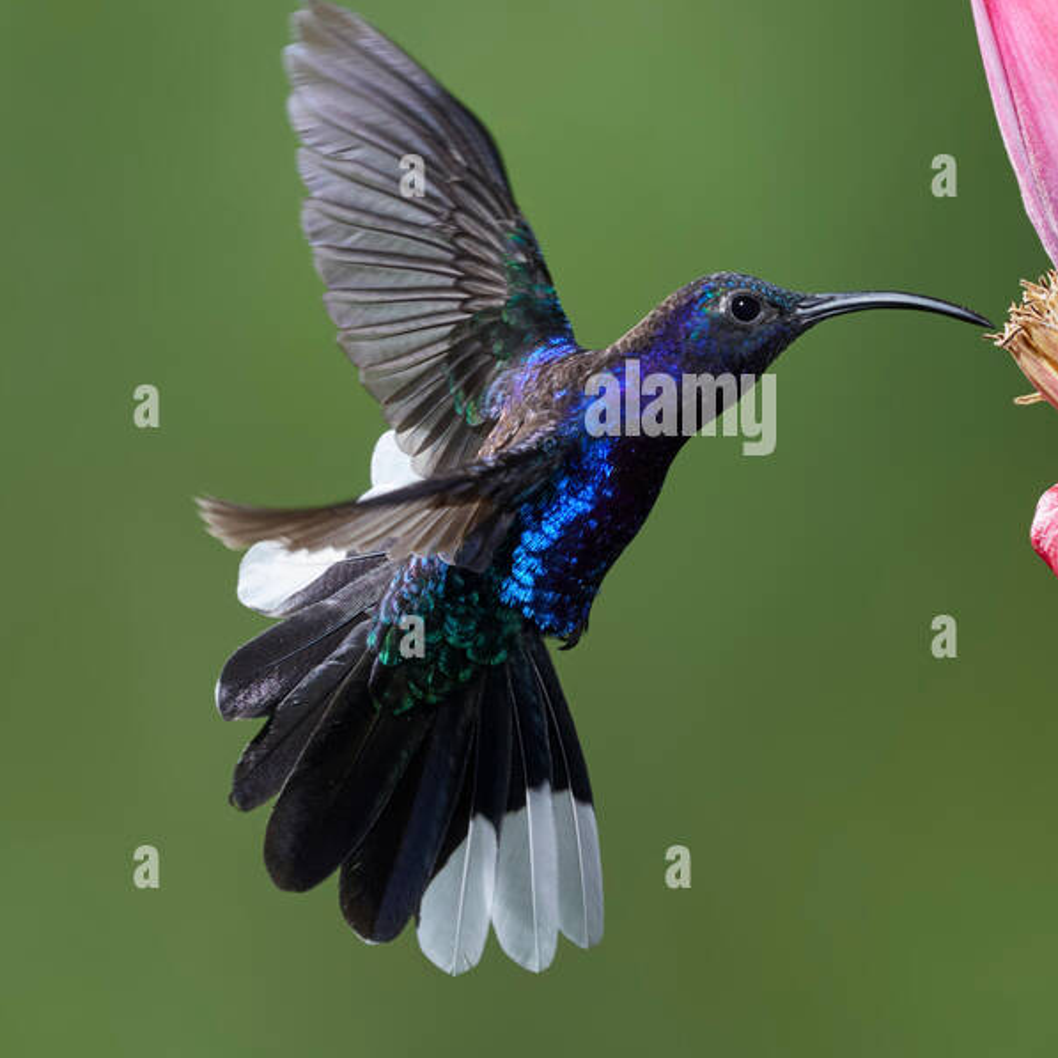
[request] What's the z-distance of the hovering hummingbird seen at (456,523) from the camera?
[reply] Roughly 48.5 centimetres from the viewpoint.
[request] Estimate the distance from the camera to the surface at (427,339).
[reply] It's roughly 54.4 centimetres from the lens.
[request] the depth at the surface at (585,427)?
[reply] 48.8 centimetres from the camera.
